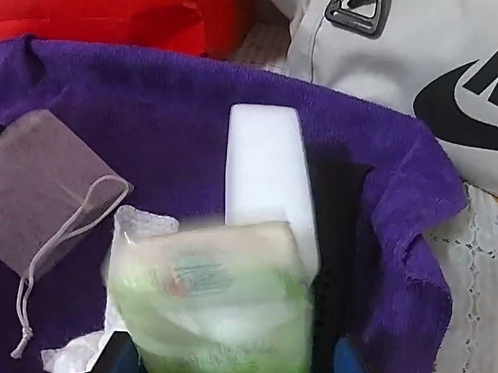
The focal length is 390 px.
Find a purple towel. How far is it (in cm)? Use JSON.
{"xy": [166, 107], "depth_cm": 23.2}
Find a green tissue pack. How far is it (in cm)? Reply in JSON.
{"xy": [223, 316], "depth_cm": 10.9}
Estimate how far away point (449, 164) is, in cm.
17.4
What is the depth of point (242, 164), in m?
0.149
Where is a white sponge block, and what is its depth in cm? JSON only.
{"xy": [267, 171], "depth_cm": 14.6}
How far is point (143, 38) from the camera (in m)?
0.227
